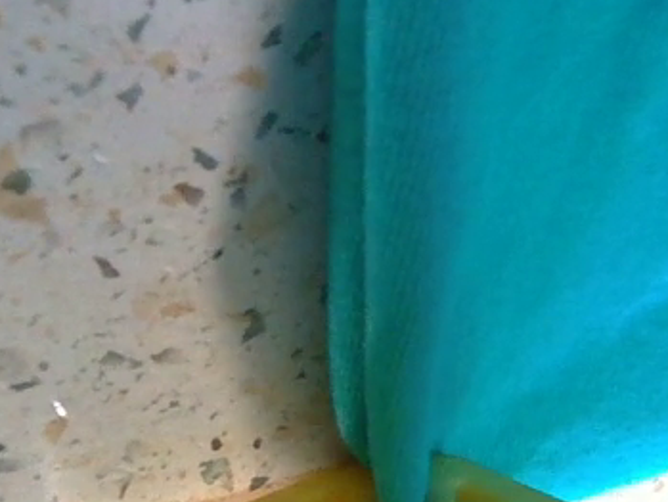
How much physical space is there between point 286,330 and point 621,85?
0.138ft

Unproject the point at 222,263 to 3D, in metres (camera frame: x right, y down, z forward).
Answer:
(-0.010, 0.001, 0.067)

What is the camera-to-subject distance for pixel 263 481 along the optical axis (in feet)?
0.27

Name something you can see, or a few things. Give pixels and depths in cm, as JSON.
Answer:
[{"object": "teal cloth", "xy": [640, 110], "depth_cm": 7.7}]

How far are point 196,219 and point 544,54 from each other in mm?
35

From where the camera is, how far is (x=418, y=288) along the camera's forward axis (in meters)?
0.07

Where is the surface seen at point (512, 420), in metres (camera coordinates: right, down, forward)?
(0.022, 0.021, 0.092)

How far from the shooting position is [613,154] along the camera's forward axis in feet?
0.26

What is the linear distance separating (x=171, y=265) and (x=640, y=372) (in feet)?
0.22

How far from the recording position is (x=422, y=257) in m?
0.07

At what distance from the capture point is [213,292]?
6.8cm

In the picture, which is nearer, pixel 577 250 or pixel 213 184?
pixel 213 184

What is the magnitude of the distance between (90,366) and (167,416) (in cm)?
1.0

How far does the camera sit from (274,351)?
0.07m

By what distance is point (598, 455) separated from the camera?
10.2cm

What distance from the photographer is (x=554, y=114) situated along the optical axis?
72mm

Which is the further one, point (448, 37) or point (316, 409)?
point (316, 409)
